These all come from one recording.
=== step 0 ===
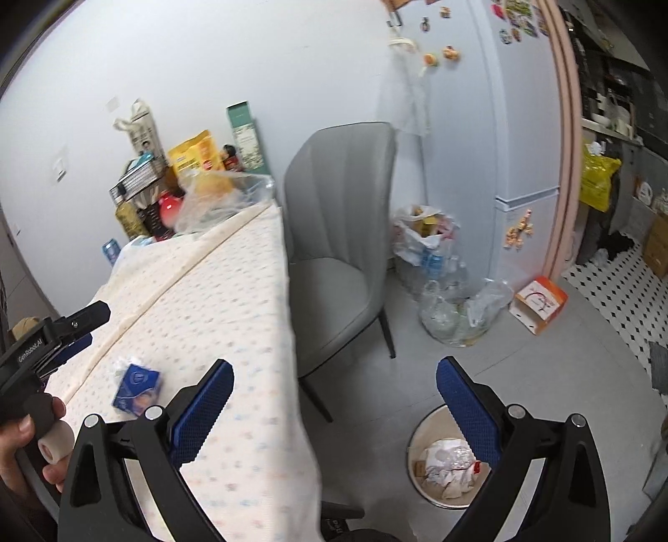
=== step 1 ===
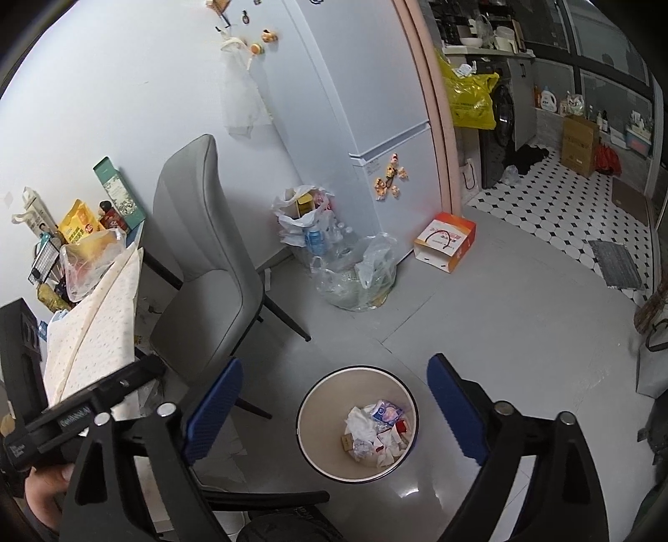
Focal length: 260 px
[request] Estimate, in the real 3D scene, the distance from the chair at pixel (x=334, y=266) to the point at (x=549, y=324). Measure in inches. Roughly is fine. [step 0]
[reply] 43 inches
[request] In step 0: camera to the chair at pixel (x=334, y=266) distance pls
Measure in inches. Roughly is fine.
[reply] 36 inches
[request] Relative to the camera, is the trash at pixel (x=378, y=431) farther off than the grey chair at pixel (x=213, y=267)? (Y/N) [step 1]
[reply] N
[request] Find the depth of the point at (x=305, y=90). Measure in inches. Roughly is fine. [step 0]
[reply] 33 inches
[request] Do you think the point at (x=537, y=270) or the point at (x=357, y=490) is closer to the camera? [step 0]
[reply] the point at (x=357, y=490)
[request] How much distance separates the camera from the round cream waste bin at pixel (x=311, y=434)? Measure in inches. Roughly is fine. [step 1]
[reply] 19 inches
